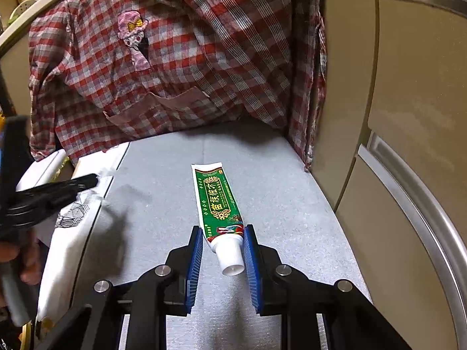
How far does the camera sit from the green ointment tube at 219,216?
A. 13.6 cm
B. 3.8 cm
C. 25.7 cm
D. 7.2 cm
A. 13.6 cm
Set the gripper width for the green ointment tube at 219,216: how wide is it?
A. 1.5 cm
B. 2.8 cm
B. 2.8 cm
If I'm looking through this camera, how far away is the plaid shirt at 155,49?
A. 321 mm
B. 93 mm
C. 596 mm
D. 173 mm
A. 321 mm
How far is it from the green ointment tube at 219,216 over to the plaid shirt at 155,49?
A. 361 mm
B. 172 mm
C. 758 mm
A. 361 mm
